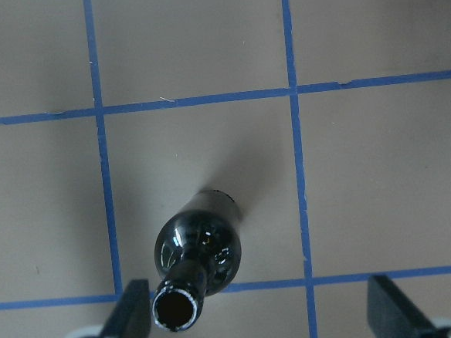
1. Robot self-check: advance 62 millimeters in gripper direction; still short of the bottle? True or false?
True.
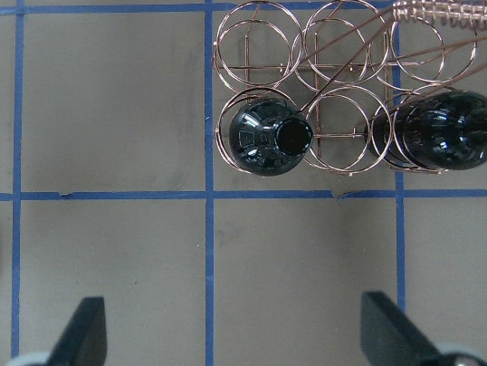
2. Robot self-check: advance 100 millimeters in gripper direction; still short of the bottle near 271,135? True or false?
True.
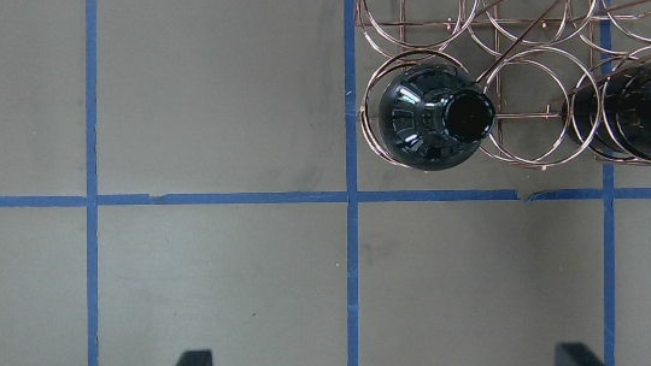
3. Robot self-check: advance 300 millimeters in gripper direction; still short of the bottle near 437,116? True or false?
False.
